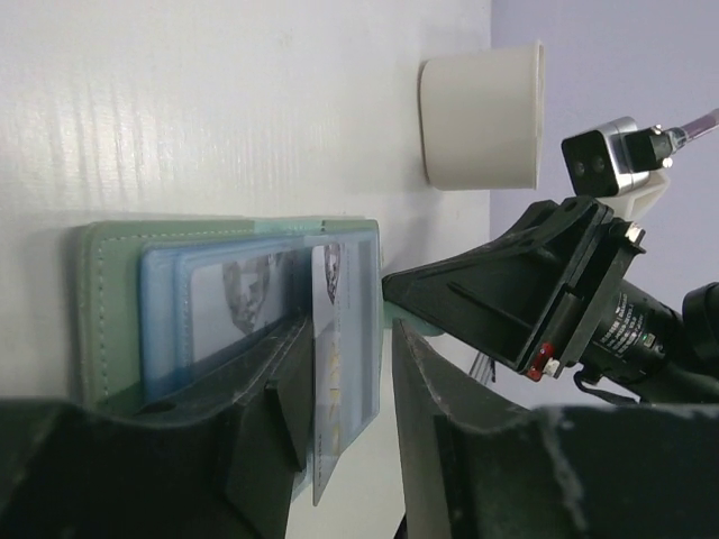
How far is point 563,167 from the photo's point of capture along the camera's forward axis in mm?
729

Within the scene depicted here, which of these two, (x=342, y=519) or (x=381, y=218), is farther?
(x=381, y=218)

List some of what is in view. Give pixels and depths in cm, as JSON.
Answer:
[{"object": "pale silvery credit card", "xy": [337, 349], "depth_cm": 17.4}]

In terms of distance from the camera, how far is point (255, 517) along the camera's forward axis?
0.255ft

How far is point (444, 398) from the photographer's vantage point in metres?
0.078

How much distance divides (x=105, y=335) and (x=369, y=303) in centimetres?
13.1

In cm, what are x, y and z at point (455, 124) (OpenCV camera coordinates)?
(6.3, -10.3, 30.5)

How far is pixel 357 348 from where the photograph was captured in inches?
7.66

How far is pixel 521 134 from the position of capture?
0.290m

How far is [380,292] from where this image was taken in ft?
0.728

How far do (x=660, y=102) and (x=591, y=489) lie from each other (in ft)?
2.666

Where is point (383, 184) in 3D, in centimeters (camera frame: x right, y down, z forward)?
(1.0, -5.0, 25.3)

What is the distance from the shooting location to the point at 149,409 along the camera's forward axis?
2.75 inches

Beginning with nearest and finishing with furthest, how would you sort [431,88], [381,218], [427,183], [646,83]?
1. [381,218]
2. [431,88]
3. [427,183]
4. [646,83]

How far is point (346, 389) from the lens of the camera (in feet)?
0.603

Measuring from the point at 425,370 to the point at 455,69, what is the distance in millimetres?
263

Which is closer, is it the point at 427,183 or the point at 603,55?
the point at 427,183
